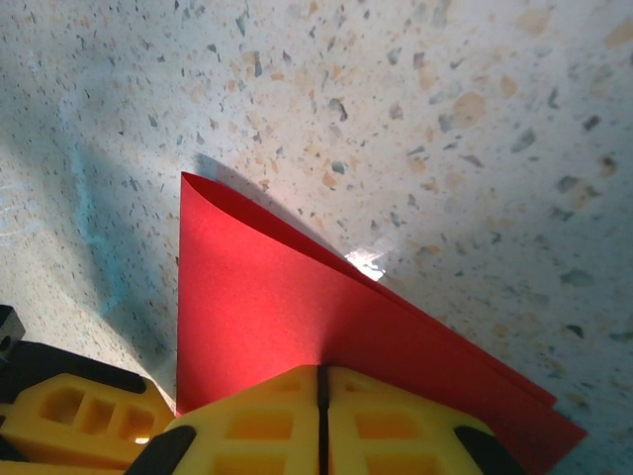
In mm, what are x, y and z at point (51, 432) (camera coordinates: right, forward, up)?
(-76, 109, -54)

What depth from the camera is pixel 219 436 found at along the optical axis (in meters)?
0.06

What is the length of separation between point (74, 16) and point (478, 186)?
13.0cm

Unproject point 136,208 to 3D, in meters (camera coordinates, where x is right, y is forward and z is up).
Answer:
(-0.060, 0.129, 0.011)

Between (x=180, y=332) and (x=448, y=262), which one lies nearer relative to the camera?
(x=448, y=262)

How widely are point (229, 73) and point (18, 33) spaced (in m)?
0.12

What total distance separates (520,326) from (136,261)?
127 mm

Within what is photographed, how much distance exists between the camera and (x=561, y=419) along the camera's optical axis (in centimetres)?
6.1

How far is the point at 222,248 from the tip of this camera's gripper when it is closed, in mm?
43

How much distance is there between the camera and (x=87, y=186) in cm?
14.9

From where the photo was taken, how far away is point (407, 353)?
0.251 ft

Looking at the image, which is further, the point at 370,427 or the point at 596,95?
the point at 370,427

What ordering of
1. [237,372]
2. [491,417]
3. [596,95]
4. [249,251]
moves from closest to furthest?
[596,95]
[491,417]
[249,251]
[237,372]

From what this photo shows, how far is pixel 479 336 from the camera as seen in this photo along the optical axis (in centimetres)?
6.6

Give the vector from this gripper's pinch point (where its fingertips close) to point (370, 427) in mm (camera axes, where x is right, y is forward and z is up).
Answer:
(8, -23, 1)

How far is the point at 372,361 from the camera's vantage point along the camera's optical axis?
3.26 inches

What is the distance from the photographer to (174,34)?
0.09m

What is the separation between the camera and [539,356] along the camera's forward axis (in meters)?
0.06

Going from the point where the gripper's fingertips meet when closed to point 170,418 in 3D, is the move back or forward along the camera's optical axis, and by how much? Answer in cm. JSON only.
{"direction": "forward", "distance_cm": 3.8}

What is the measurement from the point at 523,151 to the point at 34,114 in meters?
0.19

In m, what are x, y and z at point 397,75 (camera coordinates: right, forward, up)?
(0.013, 0.061, 0.026)

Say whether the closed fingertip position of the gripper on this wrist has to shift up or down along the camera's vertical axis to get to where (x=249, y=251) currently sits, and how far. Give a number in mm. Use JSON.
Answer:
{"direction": "up", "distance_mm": 32}

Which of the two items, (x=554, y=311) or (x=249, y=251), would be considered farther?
(x=249, y=251)

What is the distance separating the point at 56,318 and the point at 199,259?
0.18m

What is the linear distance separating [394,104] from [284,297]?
0.05 m

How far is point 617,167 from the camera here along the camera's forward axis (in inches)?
1.88

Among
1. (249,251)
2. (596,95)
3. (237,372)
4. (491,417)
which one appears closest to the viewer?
(596,95)
